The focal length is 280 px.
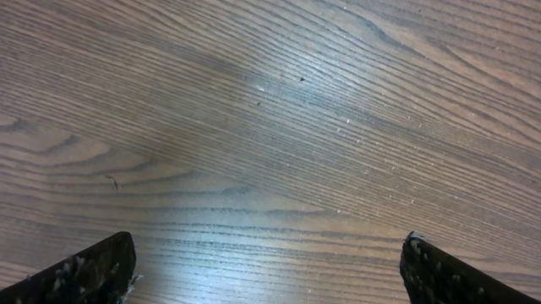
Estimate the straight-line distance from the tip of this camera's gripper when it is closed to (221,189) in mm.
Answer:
142

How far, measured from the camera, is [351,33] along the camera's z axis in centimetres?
21.5

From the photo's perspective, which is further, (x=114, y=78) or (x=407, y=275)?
(x=114, y=78)

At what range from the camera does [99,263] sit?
0.076 meters

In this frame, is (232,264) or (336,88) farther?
(232,264)

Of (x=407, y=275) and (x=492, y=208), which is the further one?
(x=492, y=208)

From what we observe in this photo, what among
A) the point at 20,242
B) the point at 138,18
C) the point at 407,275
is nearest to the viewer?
the point at 407,275

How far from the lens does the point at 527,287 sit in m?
0.280

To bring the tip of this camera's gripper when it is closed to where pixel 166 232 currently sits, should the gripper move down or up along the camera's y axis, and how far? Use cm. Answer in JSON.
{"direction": "down", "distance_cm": 3.5}

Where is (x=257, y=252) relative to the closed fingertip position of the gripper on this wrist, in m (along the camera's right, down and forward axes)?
(-0.012, 0.055, 0.150)

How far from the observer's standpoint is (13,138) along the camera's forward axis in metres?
0.208

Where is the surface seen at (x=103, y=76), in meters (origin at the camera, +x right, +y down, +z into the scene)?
(-0.126, -0.057, 0.205)

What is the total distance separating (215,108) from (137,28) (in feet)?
0.265

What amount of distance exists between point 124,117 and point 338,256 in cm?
21.9

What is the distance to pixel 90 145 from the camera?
21.4 cm

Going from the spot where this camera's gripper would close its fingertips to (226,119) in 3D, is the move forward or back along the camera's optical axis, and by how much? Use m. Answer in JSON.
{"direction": "forward", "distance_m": 0.125}

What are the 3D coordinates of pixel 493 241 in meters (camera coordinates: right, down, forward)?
(0.217, 0.087, 0.266)

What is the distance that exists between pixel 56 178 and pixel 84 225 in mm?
44

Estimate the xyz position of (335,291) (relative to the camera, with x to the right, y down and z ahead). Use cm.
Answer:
(6.1, 13.3, 26.1)

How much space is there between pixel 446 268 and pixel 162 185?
205 mm

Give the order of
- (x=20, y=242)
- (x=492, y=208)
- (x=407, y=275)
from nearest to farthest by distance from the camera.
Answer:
(x=407, y=275) < (x=20, y=242) < (x=492, y=208)

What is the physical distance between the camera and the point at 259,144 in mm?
226

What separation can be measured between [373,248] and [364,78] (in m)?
0.154

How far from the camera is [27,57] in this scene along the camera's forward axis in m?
0.198

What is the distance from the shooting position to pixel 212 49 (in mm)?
208

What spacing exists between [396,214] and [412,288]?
0.177 m

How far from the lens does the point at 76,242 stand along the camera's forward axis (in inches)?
9.01
